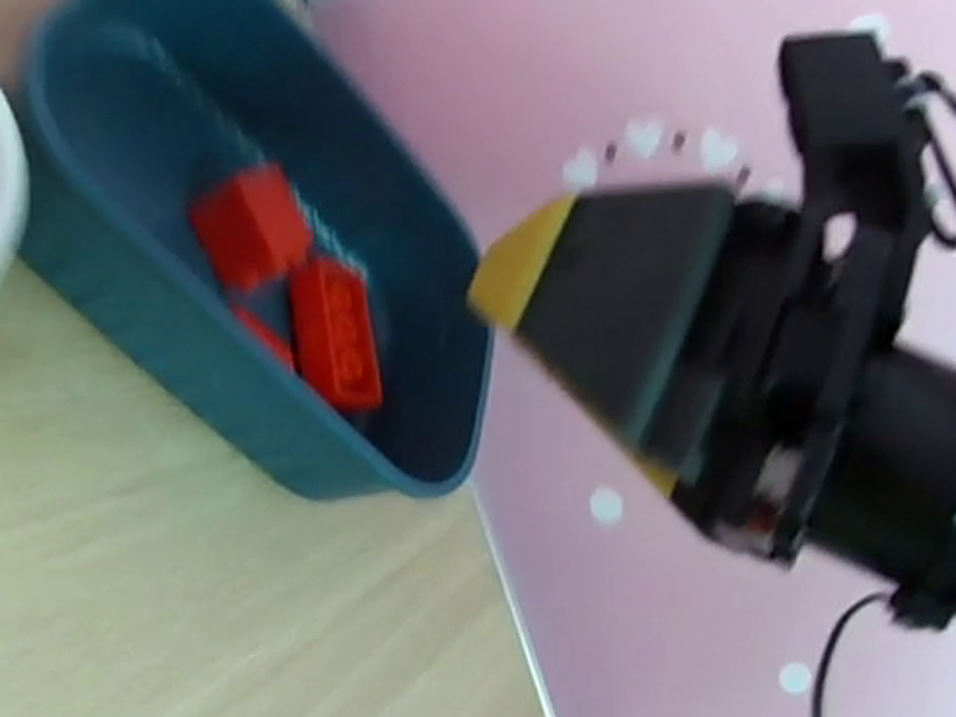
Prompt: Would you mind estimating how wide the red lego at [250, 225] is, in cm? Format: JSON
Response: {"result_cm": 4.4}

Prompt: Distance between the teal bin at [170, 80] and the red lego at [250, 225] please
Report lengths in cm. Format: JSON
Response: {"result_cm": 8.9}

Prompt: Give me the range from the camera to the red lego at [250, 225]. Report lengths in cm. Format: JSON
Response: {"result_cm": 32.3}

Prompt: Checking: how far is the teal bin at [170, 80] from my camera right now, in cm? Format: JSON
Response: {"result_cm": 33.8}

